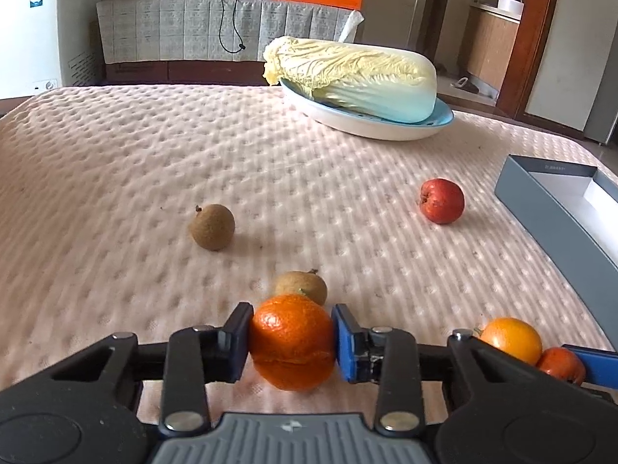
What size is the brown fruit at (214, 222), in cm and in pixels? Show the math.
True size ~ 2.6 cm
Opposite edges: (204, 248), (221, 205)
Apparent size = sqrt((221 - 204)**2 + (248 - 205)**2) = 46 px
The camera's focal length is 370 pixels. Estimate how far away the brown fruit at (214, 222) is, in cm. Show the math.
Distance = focal length * true size / apparent size = 370 * 2.6 / 46 = 20.9 cm
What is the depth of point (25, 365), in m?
0.128
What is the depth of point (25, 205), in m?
0.213
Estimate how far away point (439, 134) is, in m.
0.405
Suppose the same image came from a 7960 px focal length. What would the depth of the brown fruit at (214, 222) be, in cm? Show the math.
Distance = focal length * true size / apparent size = 7960 * 2.6 / 46 = 449.9 cm
